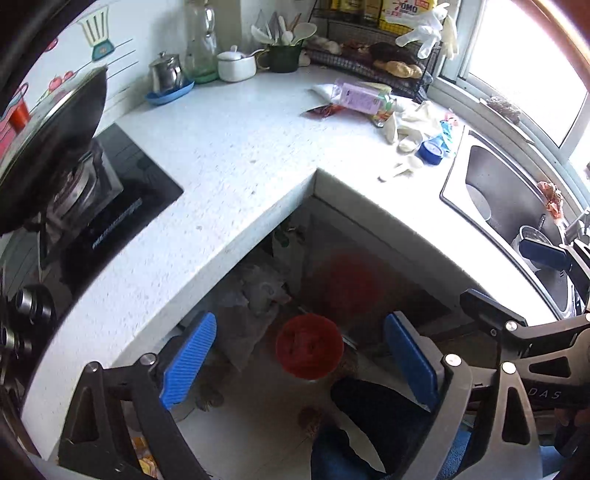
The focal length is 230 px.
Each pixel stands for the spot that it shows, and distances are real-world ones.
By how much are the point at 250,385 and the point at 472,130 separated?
3.904 feet

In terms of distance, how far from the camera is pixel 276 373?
83.8cm

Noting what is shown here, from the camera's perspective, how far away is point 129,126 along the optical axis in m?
0.344

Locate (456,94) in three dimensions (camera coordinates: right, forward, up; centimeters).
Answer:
(47.1, 42.9, 45.9)

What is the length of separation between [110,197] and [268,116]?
0.289 m

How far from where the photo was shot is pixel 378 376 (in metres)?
0.834

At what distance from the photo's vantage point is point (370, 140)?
31.8 centimetres

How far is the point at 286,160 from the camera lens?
0.279 m

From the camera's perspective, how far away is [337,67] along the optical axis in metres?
0.502

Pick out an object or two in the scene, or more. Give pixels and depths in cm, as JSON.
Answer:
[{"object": "red wrapper", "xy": [321, 110], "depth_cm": 34.5}, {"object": "black hob", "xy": [122, 207], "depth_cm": 22.6}, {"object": "purple packet", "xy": [360, 98], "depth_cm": 31.9}, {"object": "blue lid", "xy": [430, 153], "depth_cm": 29.4}, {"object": "white counter", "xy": [236, 148], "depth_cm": 29.1}, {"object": "red bin", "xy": [309, 345], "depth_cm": 79.2}]

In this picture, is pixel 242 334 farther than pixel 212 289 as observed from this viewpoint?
Yes

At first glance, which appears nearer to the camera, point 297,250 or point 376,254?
point 376,254

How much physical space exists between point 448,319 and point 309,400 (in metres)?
0.727

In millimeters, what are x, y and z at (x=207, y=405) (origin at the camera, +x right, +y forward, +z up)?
(-388, 735, -673)

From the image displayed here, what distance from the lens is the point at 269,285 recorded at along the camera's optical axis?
0.744 m

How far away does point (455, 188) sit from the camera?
0.910ft

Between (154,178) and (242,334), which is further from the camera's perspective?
(242,334)

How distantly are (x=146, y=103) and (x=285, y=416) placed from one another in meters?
1.189
